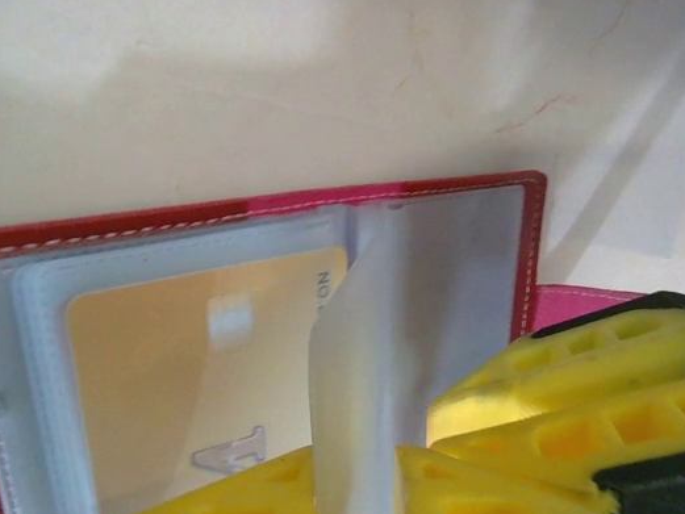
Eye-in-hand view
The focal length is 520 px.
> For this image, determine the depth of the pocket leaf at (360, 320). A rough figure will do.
12 centimetres
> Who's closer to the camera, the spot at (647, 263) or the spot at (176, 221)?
the spot at (176, 221)
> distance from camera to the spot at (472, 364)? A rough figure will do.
16 centimetres
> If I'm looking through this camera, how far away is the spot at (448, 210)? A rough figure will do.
14 centimetres
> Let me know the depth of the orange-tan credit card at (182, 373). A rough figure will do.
9 centimetres
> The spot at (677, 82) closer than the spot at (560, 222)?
nope
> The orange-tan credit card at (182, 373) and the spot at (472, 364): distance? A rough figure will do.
10 centimetres
